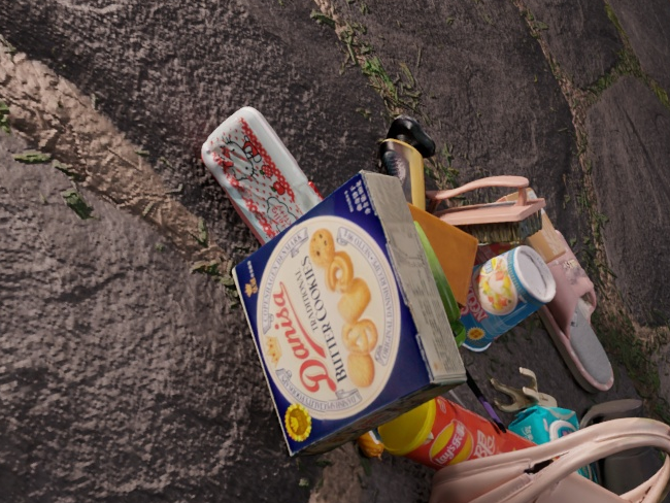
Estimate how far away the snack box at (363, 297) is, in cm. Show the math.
Edge pixels: (311, 210), (383, 423)
True size across the view: about 18.7 cm
Size in the image = sqrt((383 - 311)^2 + (423 - 210)^2) = 225 px
Focal length: about 950 px
Depth = focal length * true size / size in the image = 950 * 18.7 / 225 = 79.0 cm
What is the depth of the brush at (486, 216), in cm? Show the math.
Edge pixels: (431, 202), (545, 202)
True size across the view: about 13.0 cm
Size in the image = 545 - 431 = 114 px
Depth = focal length * true size / size in the image = 950 * 13.0 / 114 = 108.3 cm
